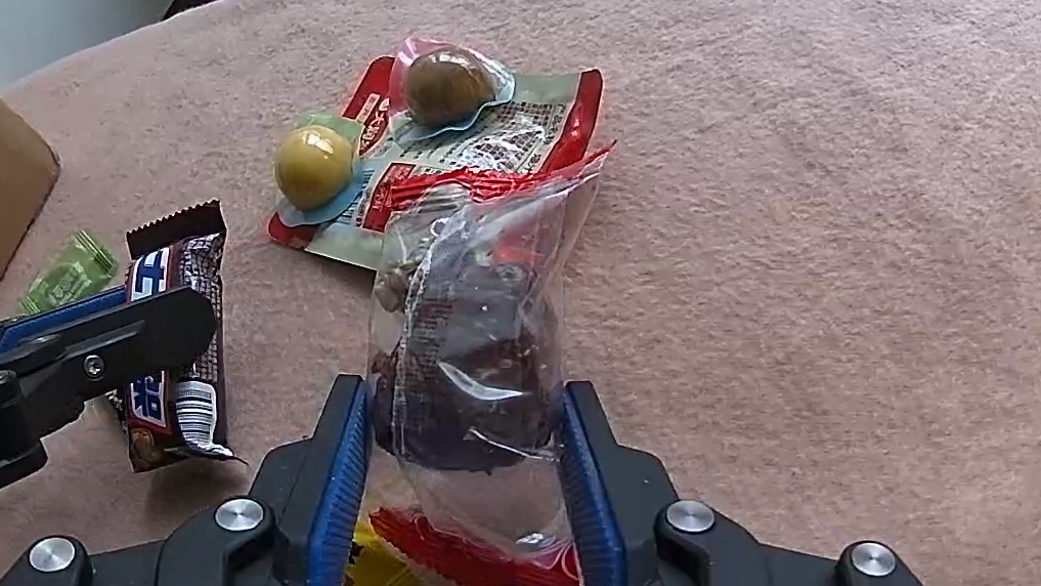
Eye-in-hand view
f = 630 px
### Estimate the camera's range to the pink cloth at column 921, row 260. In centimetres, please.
12.4 centimetres

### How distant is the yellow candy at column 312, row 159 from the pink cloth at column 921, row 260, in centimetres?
17.4 centimetres

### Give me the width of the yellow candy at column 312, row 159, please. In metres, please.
0.026 metres

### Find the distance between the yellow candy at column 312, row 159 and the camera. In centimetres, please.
19.0 centimetres

